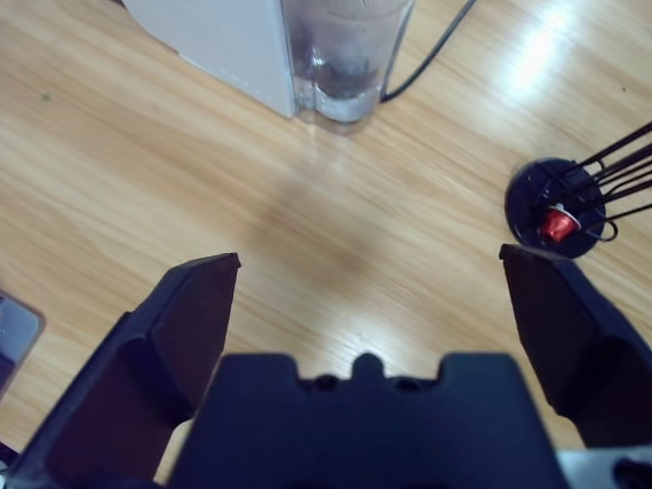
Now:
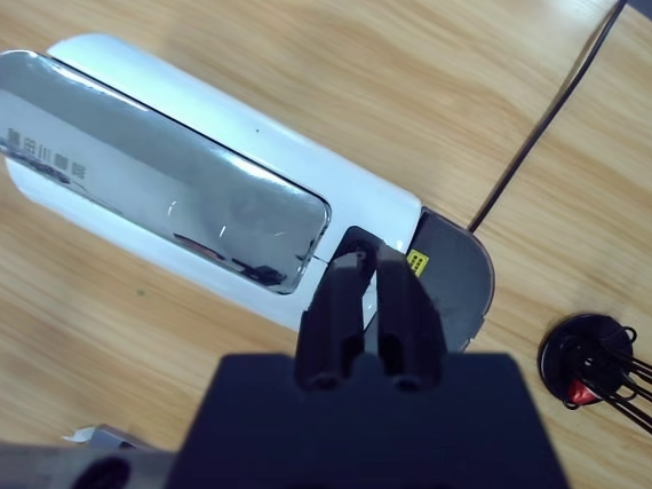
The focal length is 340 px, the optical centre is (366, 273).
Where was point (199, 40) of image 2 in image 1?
out of view
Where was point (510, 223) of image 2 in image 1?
[462, 61]
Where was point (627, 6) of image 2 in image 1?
out of view
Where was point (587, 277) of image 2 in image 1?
[546, 124]
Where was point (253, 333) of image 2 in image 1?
[171, 151]
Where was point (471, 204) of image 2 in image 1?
[424, 40]
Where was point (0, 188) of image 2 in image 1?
out of view
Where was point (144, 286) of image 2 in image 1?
[50, 90]
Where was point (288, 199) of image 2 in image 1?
out of view
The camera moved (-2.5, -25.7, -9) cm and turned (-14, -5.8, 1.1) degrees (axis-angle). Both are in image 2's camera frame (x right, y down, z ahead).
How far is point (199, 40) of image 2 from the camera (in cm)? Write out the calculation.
In image 1: out of view, so can't triangulate
Depth by eye ≈ 34.6 cm
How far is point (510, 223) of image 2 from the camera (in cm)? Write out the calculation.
In image 1: (462, 61)
Lens distortion: small
With the camera's turn undone = (462, 61) rotated by (14, 5.8, -1.1) degrees = (521, -94)
Disparity in y = -94 - 223 = -317 px
Pixels from centre = -94 - 273 = -367 px
Depth = (focal length · move down - pixels from centre · move ahead) / disparity = (340 · (-25.7) - (-367) · (-9)) / (-317) = (-8738 - 3303) / (-317) = -12041 / (-317) = 38.0 cm
